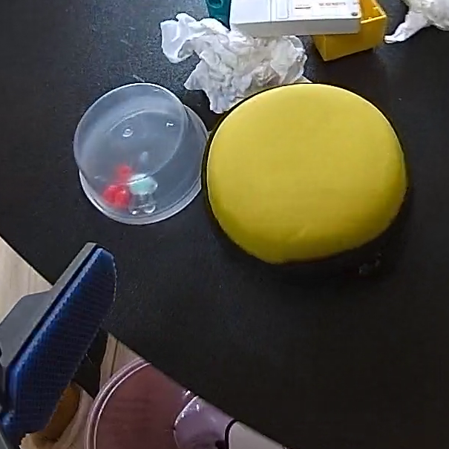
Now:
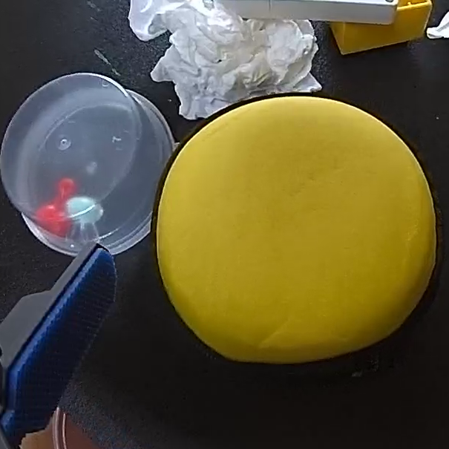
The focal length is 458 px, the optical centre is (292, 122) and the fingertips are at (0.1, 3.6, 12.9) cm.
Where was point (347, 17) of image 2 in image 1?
[326, 30]
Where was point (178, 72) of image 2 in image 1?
[207, 79]
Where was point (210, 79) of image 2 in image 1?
[232, 81]
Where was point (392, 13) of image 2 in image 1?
[358, 25]
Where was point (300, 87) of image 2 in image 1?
[299, 82]
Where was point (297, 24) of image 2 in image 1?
[291, 40]
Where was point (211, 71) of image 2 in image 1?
[233, 75]
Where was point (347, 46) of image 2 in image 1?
[328, 54]
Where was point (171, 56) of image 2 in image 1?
[201, 68]
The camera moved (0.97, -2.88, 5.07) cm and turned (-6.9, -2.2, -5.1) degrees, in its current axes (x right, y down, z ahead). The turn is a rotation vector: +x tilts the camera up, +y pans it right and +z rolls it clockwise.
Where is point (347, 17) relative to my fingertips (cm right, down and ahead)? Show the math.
Same point in image 1: (326, 30)
Lens distortion: small
With the camera's turn undone = (326, 30) rotated by (6.9, 2.2, 5.1) degrees = (356, -25)
Shift in y = -25 - 17 = -42 px
Pixels from centre = -25 - 122 = -147 px
Depth = (focal length × move down - pixels from centre × move ahead) / shift = (458 × (-2.88) - (-147) × 5.07) / (-42) = (-1319.04 - (-745.29)) / (-42) = -573.75 / (-42) = 13.7 cm
Right of the camera = (x - centre x) × depth / focal length = (347 - 292) × 13.7 / 458 = 1.6 cm
Down from the camera = (y - centre y) × depth / focal length = (17 - 122) × 13.7 / 458 = -3.1 cm
Offset = (right, down, depth) - fingertips = (1.6, -3.1, 13.7) - (0.1, 3.6, 12.9) = (1.5, -6.7, 0.8) cm
Between the fingers? no
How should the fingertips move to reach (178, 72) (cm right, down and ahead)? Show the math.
Same point in image 1: (207, 79)
Lens distortion: small
With the camera's turn undone = (207, 79) rotated by (6.9, 2.2, 5.1) degrees = (230, 16)
Shift in y = 16 - 72 = -56 px
Pixels from centre = 16 - 122 = -106 px
Depth = (focal length × move down - pixels from centre × move ahead) / shift = (458 × (-2.88) - (-106) × 5.07) / (-56) = (-1319.04 - (-537.42)) / (-56) = -781.62 / (-56) = 14.0 cm
Right of the camera = (x - centre x) × depth / focal length = (178 - 292) × 14.0 / 458 = -3.5 cm
Down from the camera = (y - centre y) × depth / focal length = (72 - 122) × 14.0 / 458 = -1.5 cm
Offset = (right, down, depth) - fingertips = (-3.5, -1.5, 14.0) - (0.1, 3.6, 12.9) = (-3.6, -5.1, 1.1) cm
Between the fingers? no
